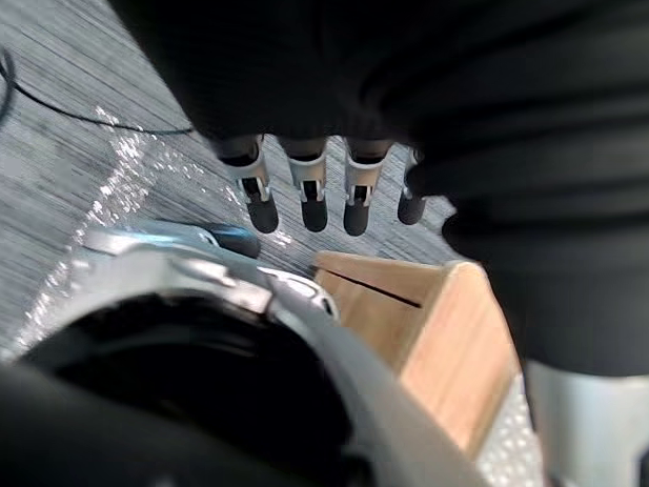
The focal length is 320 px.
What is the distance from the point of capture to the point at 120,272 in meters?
0.179

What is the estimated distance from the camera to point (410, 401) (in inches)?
4.32

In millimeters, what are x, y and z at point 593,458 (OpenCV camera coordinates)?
(61, 48, 68)

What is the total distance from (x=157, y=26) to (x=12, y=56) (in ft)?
2.802

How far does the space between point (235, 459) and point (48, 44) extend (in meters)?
0.875

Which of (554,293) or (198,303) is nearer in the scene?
(554,293)

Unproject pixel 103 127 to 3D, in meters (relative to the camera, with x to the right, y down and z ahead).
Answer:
(-0.438, -0.229, 0.651)

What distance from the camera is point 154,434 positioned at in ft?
0.228

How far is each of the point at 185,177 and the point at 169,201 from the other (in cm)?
6.0

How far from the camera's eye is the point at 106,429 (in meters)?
0.065

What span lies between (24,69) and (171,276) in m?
0.757

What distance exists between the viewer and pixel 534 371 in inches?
2.92

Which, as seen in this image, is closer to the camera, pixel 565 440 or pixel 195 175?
pixel 565 440

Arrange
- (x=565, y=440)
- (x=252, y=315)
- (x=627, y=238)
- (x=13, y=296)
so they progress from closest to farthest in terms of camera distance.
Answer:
(x=627, y=238)
(x=565, y=440)
(x=252, y=315)
(x=13, y=296)

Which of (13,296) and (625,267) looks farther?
(13,296)

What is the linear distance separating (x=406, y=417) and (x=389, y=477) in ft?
0.078

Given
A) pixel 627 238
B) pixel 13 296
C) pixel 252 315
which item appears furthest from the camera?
pixel 13 296

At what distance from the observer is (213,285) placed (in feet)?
0.544

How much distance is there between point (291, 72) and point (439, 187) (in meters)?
0.040

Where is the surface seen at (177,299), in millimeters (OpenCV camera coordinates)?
(-74, 28, 162)

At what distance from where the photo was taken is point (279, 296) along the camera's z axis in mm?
165

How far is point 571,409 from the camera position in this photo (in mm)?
69

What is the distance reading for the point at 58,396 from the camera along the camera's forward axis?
68 millimetres
